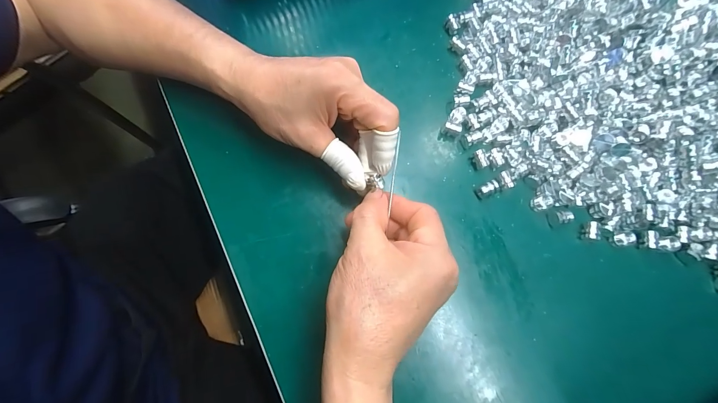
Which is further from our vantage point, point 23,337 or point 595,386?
point 595,386

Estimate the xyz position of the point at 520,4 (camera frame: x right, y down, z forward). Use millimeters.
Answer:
(163, -199, 324)

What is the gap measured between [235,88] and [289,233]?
121mm

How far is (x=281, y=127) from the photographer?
0.765 feet

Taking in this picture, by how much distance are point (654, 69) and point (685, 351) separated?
9.04 inches

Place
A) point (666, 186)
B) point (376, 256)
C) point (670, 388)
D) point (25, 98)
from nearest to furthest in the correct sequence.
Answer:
1. point (376, 256)
2. point (670, 388)
3. point (666, 186)
4. point (25, 98)

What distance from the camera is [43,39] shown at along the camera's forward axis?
0.272m

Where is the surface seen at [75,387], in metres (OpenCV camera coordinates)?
(-0.210, 0.138, 0.237)

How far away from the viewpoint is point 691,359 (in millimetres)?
254

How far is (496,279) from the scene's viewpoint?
0.269 meters

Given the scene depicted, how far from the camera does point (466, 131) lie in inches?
11.61

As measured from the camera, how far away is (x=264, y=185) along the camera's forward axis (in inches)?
11.03

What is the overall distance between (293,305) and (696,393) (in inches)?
12.50

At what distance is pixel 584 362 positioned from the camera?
0.256 metres

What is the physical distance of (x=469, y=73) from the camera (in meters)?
0.305

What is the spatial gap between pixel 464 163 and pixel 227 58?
8.49 inches

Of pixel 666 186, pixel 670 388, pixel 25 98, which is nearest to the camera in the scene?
pixel 670 388

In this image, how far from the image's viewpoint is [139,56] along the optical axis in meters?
0.260

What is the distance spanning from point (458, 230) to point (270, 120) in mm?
180

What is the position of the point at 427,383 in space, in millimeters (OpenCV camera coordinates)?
(53, 140, 247)

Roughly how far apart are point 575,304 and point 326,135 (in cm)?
24.6

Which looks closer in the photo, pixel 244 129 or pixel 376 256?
pixel 376 256

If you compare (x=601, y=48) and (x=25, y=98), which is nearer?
(x=601, y=48)
